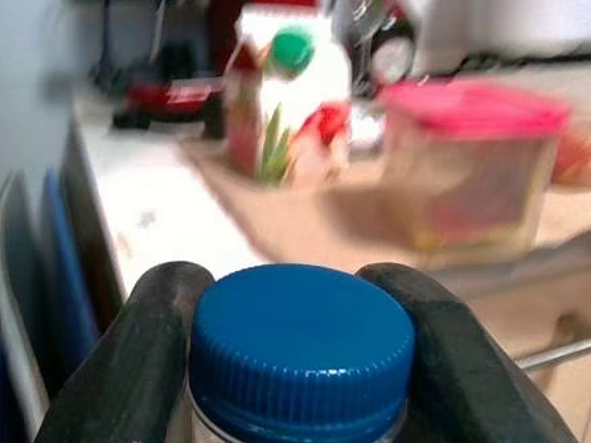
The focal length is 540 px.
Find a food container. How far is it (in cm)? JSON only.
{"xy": [471, 146], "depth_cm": 23.2}
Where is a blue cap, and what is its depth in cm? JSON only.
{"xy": [302, 353], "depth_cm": 6.5}
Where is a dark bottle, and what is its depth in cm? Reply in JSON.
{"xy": [384, 33], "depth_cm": 72.6}
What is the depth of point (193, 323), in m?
0.07
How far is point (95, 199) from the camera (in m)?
0.36
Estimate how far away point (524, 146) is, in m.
0.23
